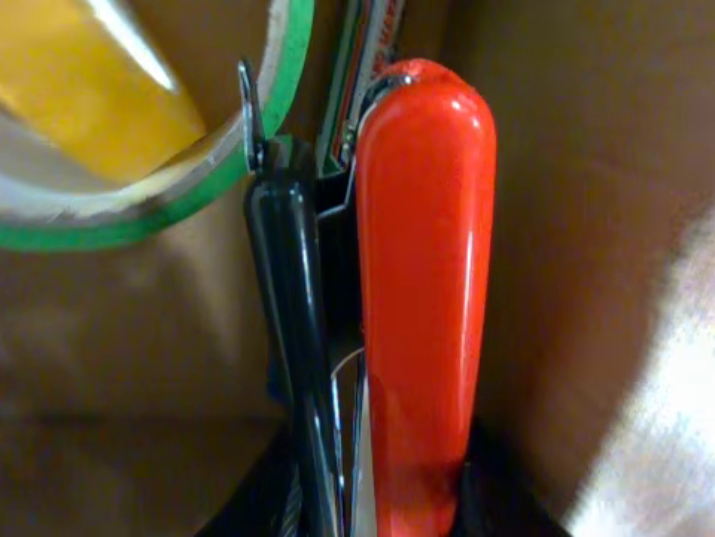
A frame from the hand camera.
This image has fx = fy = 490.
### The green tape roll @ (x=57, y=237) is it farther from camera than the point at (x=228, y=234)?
no

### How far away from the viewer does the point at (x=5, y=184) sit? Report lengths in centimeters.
9.1cm

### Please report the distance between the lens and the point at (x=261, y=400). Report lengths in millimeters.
172mm

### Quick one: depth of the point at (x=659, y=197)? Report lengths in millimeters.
166mm

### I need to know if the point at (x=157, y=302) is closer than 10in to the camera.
yes

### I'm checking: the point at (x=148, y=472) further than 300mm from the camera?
no

